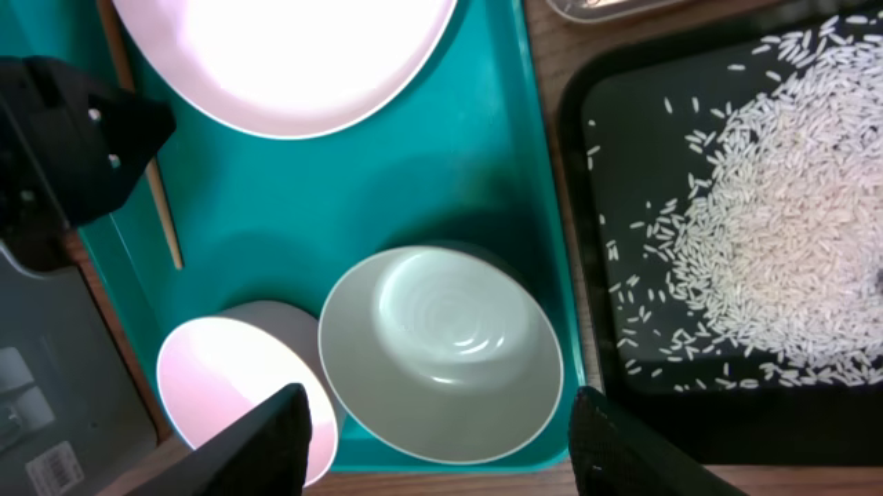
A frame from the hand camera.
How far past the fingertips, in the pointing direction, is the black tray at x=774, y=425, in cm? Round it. The black tray at x=774, y=425 is 10 cm ahead.
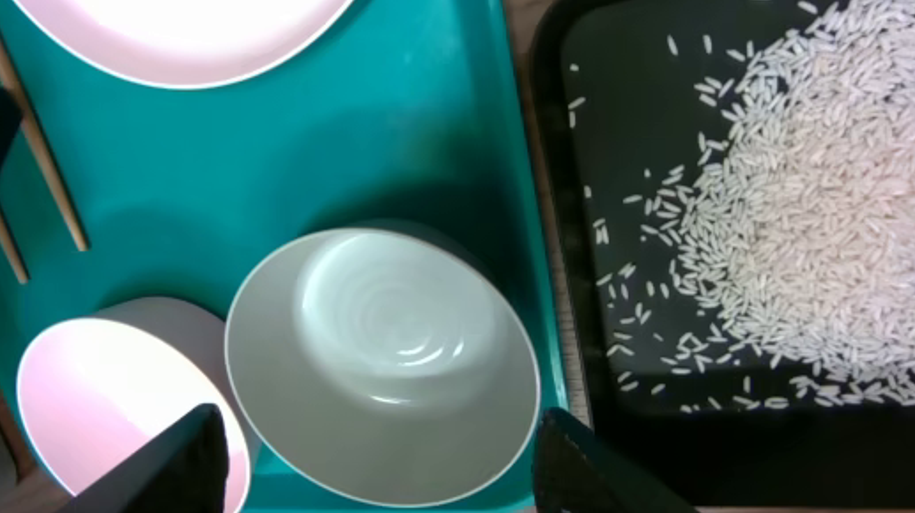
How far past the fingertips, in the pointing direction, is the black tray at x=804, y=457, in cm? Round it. The black tray at x=804, y=457 is 10 cm ahead.
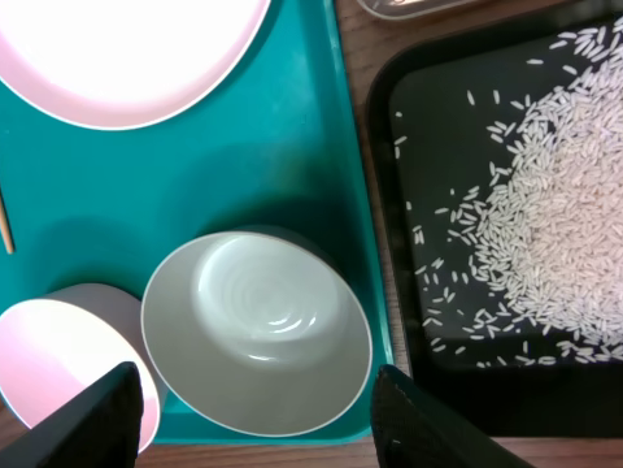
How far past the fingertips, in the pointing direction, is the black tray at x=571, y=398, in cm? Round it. The black tray at x=571, y=398 is 10 cm ahead.
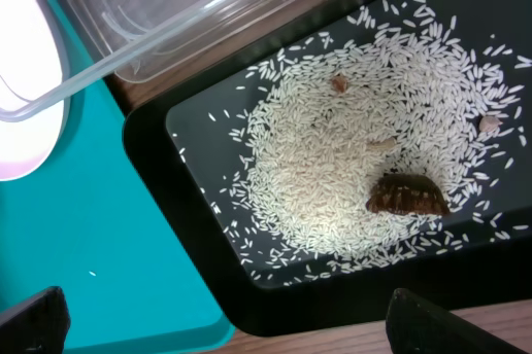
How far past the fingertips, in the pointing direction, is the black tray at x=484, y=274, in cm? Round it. The black tray at x=484, y=274 is 10 cm ahead.
